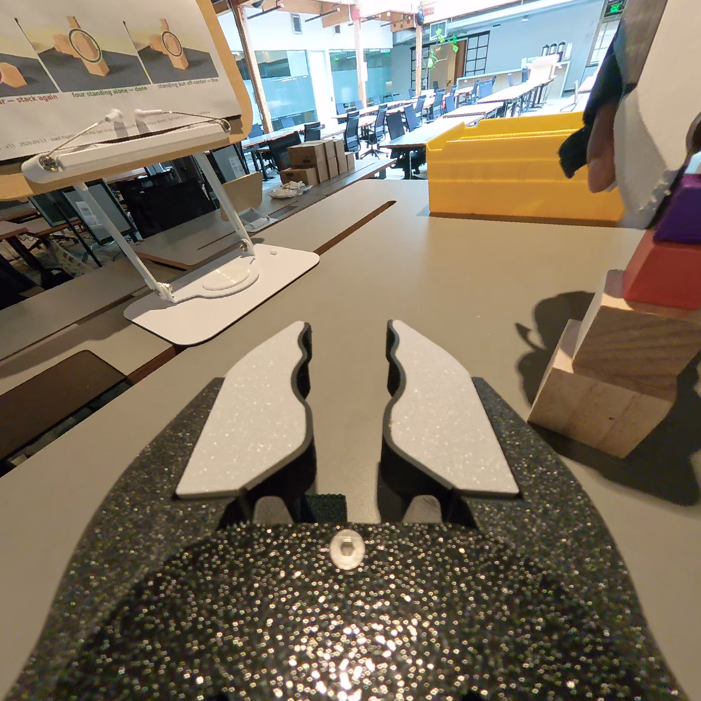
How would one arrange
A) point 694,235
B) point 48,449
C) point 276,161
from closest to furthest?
point 694,235
point 48,449
point 276,161

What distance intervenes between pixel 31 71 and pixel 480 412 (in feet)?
1.39

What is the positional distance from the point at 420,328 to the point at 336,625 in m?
0.26

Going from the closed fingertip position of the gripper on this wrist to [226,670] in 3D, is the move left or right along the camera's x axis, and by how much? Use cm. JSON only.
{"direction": "left", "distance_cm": 1.6}

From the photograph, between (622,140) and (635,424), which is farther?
(635,424)

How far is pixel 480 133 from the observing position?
0.56 metres

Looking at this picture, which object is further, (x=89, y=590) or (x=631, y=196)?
(x=631, y=196)

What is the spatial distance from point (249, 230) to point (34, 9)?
5.445 feet

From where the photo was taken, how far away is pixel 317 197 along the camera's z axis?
2226 millimetres

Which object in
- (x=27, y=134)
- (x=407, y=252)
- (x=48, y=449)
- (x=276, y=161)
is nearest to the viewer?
(x=48, y=449)

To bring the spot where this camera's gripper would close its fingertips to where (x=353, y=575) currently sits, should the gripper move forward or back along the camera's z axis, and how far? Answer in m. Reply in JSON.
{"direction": "back", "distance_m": 0.097}

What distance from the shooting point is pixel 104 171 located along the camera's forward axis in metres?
0.29

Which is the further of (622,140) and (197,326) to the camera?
(197,326)

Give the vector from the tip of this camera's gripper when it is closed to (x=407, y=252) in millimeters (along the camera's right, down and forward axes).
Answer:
(78, -126, 262)

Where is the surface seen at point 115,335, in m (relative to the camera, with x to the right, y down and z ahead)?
(-0.268, -0.017, 0.335)

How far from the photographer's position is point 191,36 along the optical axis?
33.1cm

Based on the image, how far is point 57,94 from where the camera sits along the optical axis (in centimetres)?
25.9

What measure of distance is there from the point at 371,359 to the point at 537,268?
0.23 m

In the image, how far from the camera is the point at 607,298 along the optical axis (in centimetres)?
13.8

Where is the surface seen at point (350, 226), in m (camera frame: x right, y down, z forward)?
(0.000, -0.214, 0.509)

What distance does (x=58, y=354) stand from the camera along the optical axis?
1.050 feet

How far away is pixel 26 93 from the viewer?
0.24 m

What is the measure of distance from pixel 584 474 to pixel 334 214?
21.56 inches

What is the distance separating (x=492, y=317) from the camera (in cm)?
27.9

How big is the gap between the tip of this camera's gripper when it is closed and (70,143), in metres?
0.34

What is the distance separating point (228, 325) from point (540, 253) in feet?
1.24

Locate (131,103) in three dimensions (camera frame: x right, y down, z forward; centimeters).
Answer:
(-22.3, -25.2, 30.0)
